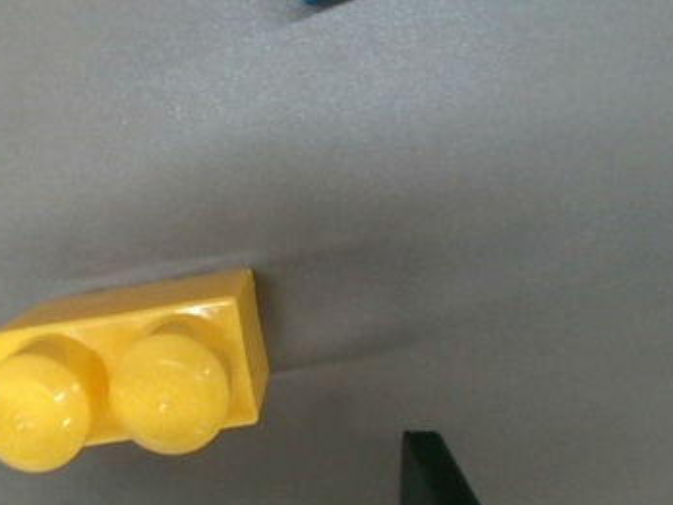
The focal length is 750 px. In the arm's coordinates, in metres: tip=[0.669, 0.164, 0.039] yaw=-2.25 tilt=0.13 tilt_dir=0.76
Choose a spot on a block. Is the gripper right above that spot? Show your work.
Block: at (124, 374)
Going straight down, the gripper lands at: (183, 446)
Gap right in the picture: about -0.011 m
Gap up in the picture: about 0.018 m
Picture right, in the arm's axes = (cos(yaw), sin(yaw)) = (cos(-2.25), sin(-2.25)) = (-0.628, -0.778)
Picture up, in the arm's axes = (-sin(yaw), cos(yaw)) = (0.778, -0.628)
Move = gap right * picture right + gap up * picture up = -0.011 * (-0.628, -0.778) + 0.018 * (0.778, -0.628) = (0.021, -0.003) m
Target = tip + move = (0.669, 0.164) + (0.021, -0.003) = (0.690, 0.161) m
Distance to move = sqrt(0.021^2 + (-0.003)^2) = 0.021 m
Lined up (within 0.02 m)? 0.021 >= 0.02, so no
